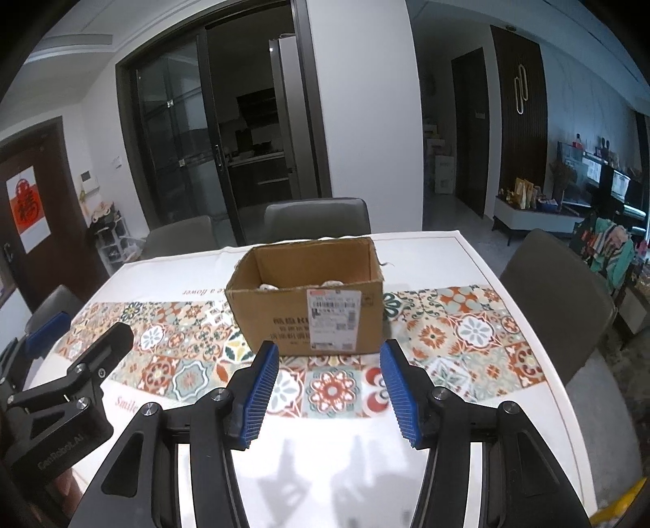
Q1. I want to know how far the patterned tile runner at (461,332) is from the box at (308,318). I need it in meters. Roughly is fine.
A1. 0.29 meters

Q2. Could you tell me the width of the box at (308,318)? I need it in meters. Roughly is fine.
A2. 0.23 meters

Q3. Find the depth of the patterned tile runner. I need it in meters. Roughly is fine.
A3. 0.42 meters

